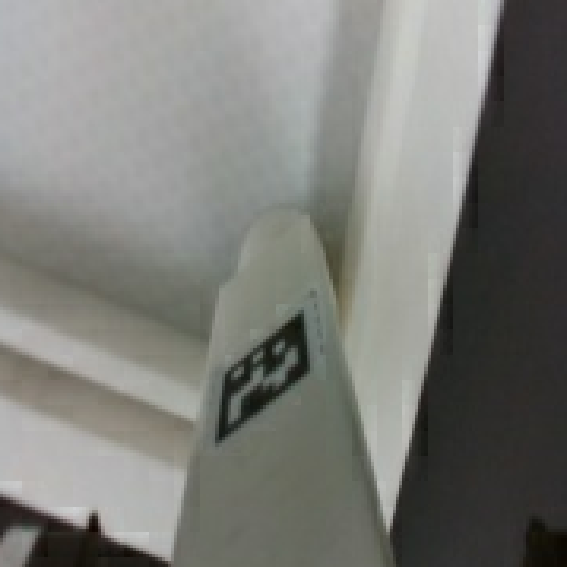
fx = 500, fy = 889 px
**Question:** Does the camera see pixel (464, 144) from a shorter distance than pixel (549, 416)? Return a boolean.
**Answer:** true

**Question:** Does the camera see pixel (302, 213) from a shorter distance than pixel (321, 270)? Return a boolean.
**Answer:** false

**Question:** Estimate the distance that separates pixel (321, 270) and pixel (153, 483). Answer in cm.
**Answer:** 7.6 centimetres

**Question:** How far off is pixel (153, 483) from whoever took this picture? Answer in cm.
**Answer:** 16.5 centimetres

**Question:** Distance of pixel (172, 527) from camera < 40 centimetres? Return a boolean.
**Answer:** true

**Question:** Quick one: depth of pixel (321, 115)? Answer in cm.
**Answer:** 17.1 centimetres

